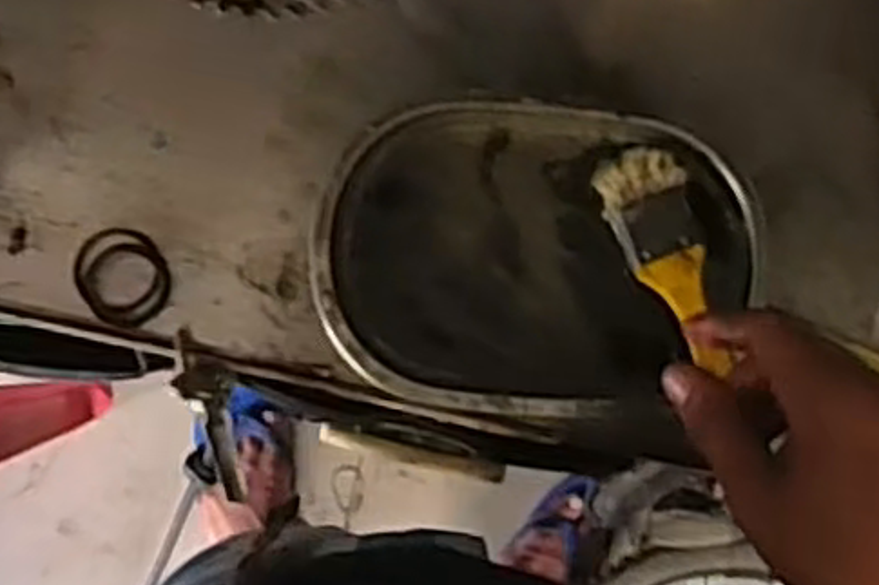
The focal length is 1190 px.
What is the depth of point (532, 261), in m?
0.577
